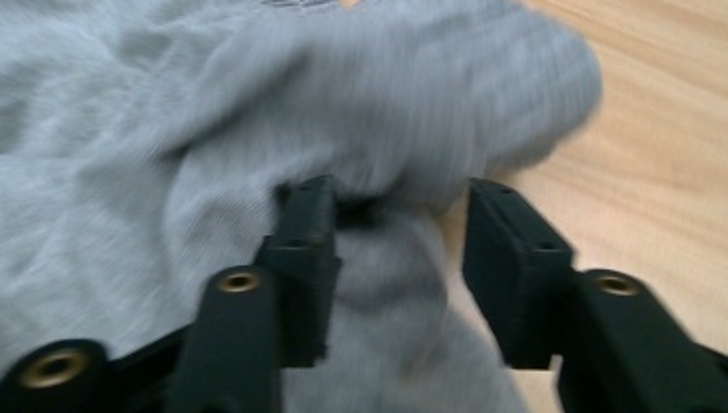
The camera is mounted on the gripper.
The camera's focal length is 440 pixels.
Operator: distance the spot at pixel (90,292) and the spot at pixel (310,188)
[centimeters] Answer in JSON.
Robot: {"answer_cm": 10.3}
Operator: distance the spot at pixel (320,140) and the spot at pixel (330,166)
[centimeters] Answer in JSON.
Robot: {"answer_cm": 0.8}
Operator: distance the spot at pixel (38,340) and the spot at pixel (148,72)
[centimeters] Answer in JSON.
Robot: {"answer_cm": 11.7}
